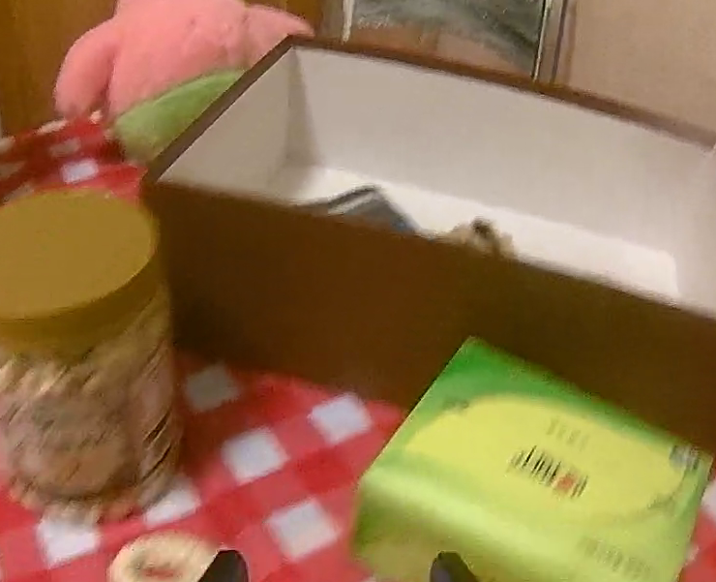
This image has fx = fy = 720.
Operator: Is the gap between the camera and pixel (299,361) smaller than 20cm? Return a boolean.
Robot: False
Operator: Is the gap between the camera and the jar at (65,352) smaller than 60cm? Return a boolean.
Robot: True
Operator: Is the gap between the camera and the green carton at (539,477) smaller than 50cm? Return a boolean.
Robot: True
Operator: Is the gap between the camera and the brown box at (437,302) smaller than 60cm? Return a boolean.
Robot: True
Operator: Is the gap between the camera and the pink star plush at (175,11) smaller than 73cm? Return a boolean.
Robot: True
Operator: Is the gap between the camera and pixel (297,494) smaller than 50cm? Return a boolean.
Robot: True
